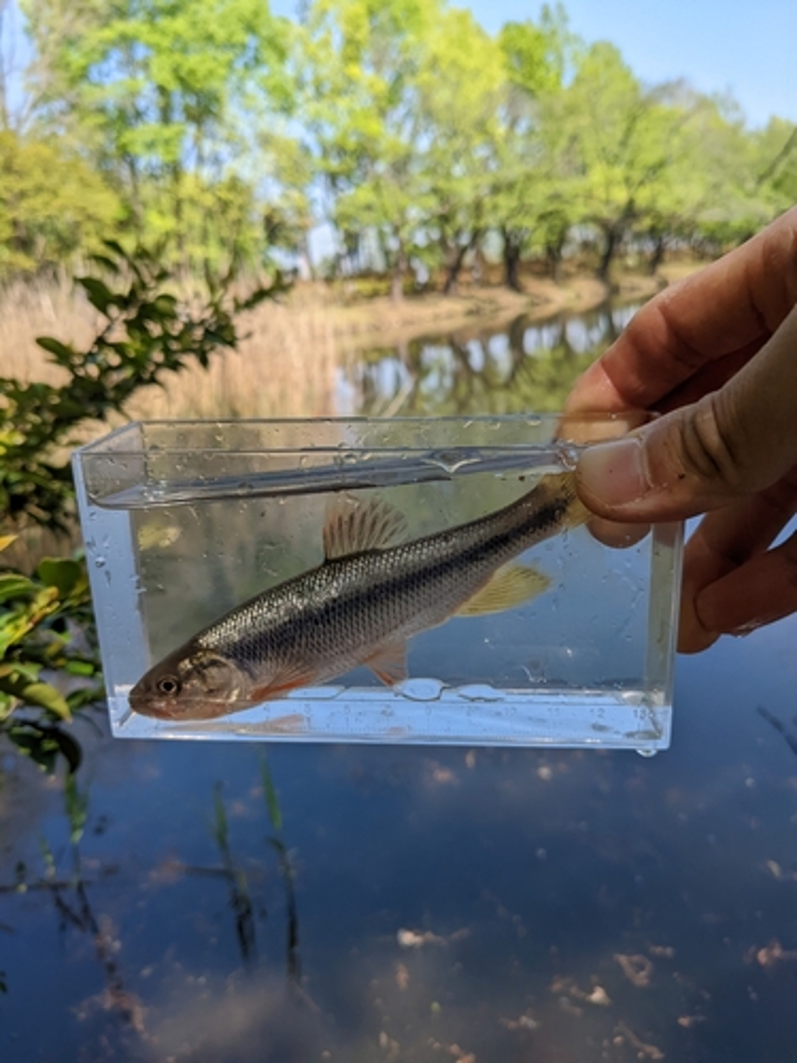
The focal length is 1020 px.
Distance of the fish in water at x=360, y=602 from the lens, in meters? 0.256 meters
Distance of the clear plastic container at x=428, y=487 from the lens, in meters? 0.264 meters
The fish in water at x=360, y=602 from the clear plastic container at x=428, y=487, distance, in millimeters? 35 millimeters
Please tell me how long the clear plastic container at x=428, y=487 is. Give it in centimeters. 15.6 centimeters
